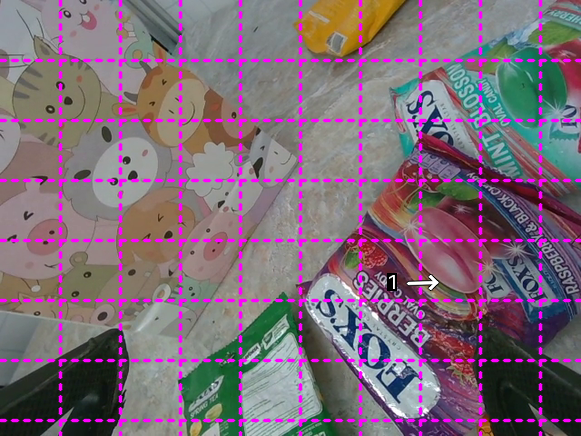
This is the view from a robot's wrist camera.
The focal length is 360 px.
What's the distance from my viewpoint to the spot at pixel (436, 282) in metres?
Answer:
0.187m.
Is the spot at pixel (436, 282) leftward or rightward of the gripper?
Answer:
Right.
